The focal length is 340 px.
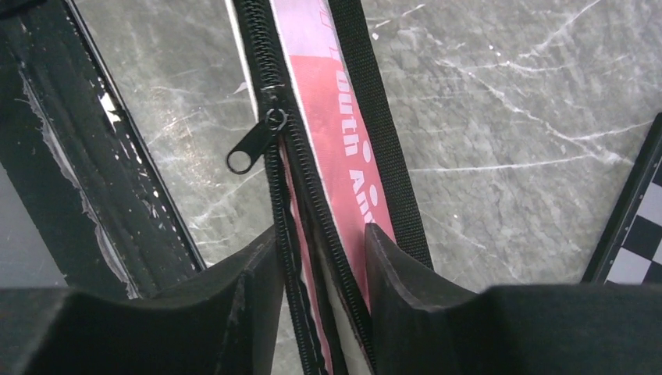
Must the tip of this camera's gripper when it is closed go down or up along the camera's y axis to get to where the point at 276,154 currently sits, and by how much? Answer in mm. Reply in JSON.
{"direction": "up", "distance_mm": 30}

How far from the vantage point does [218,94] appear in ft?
1.103

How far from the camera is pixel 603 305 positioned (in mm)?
32

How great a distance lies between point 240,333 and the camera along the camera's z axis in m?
0.076

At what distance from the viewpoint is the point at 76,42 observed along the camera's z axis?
1.073ft

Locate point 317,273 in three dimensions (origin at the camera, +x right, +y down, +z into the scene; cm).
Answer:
(-0.7, 3.1, 12.2)

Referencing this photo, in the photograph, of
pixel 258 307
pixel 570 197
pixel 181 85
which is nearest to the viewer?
pixel 258 307

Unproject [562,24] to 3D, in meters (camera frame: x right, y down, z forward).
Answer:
(0.238, -0.170, 0.354)

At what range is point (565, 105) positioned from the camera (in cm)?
35.5

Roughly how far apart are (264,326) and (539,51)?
0.390m

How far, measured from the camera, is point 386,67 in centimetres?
34.4

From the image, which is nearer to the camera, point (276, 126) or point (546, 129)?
point (276, 126)

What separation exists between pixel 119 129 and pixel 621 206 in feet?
1.686

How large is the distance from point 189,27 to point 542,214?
1.346 feet

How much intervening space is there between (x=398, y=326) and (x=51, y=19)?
1.420 ft

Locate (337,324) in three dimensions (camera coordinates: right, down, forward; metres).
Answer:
(0.000, 0.050, 0.123)

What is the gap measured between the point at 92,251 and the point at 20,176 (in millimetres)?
97

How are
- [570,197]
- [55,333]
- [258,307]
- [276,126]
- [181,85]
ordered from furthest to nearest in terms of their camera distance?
1. [570,197]
2. [181,85]
3. [276,126]
4. [258,307]
5. [55,333]

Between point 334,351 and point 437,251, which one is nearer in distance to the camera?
point 334,351

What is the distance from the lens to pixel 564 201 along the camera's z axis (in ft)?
1.171

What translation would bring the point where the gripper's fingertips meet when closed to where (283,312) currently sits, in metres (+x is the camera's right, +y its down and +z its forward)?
(-0.049, 0.110, 0.194)

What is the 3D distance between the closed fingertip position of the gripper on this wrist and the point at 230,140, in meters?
0.223

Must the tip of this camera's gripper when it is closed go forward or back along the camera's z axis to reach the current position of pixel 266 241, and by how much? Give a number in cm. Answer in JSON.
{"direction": "back", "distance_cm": 3.3}

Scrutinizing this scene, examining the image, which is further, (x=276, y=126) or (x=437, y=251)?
(x=437, y=251)

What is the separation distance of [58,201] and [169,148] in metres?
0.116

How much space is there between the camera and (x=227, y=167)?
1.108 feet

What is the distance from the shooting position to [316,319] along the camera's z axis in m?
0.119
